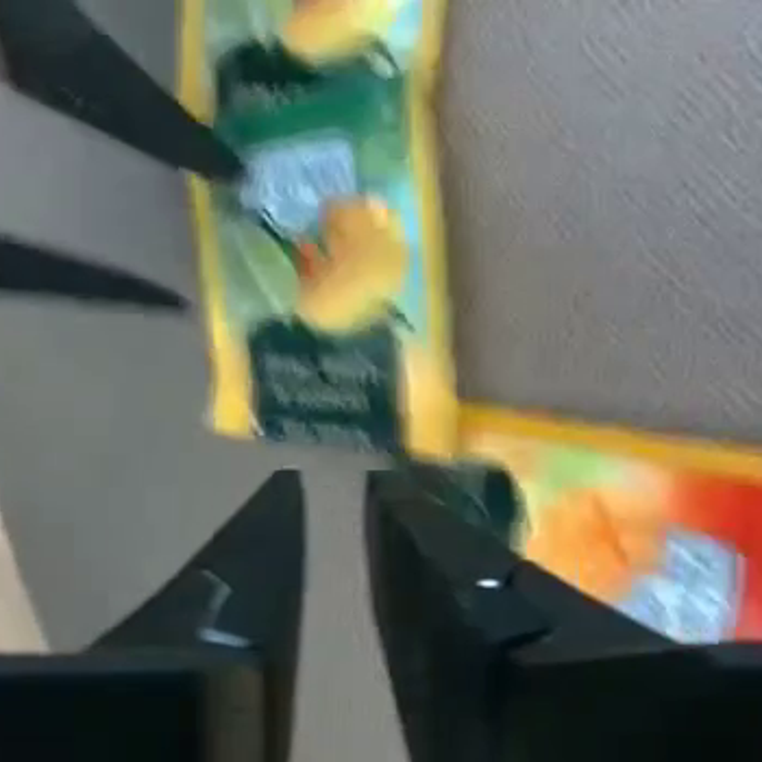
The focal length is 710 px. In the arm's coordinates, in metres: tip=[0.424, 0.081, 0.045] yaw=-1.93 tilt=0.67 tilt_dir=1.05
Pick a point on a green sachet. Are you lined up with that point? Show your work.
Green sachet: pixel (323, 218)
Spot straight below the gripper: (464, 438)
Gap right in the picture: about -0.034 m
Gap up in the picture: about 0.043 m
Picture right, in the arm's axes = (cos(yaw), sin(yaw)) = (cos(-1.93), sin(-1.93)) = (-0.352, -0.936)
Picture up, in the arm's axes = (-sin(yaw), cos(yaw)) = (0.936, -0.352)
Move = gap right * picture right + gap up * picture up = -0.034 * (-0.352, -0.936) + 0.043 * (0.936, -0.352) = (0.052, 0.017) m
New position = tip + move = (0.424, 0.081) + (0.052, 0.017) = (0.476, 0.098) m
Distance to move = sqrt(0.052^2 + 0.017^2) = 0.055 m
Lined up (within 0.02 m)? 0.055 >= 0.02, so no
